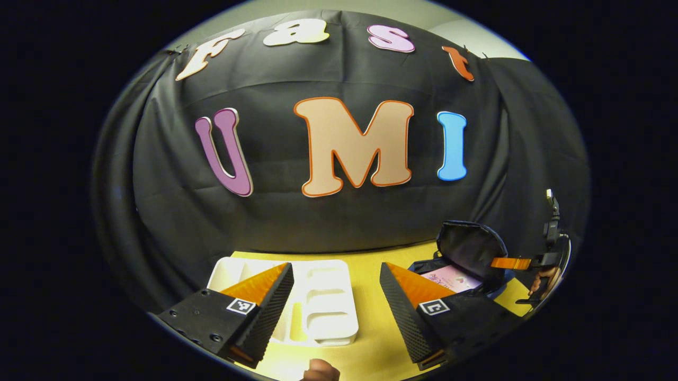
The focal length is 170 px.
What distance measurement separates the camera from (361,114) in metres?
0.388

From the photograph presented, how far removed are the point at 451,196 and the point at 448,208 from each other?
5.8 centimetres

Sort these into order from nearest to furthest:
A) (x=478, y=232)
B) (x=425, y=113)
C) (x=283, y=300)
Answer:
(x=283, y=300)
(x=478, y=232)
(x=425, y=113)

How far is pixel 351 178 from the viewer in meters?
0.447

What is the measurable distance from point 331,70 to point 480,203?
2.693 feet

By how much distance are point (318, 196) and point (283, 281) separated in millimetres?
367

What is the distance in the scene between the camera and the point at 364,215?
51.9 cm

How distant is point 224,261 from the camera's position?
0.348m

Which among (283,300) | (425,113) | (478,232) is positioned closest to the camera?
(283,300)

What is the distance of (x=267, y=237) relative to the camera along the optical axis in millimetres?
539

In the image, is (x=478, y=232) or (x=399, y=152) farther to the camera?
(x=399, y=152)

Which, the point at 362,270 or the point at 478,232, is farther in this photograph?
the point at 362,270

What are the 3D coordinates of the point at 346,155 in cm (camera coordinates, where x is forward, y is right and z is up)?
(41.6, 1.8, 11.2)

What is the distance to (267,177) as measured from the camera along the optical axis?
437mm

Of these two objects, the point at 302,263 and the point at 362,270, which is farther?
the point at 362,270

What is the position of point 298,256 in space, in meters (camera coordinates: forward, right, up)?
(0.607, -0.157, -0.272)

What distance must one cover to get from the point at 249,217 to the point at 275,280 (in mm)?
467

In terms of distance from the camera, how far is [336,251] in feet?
1.973

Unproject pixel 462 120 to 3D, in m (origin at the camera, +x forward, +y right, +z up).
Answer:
(0.443, 0.453, 0.309)

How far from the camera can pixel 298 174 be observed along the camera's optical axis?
0.441 metres

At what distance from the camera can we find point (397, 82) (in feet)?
1.234

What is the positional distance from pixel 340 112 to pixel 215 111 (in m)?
0.356

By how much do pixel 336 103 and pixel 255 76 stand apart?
0.256 meters
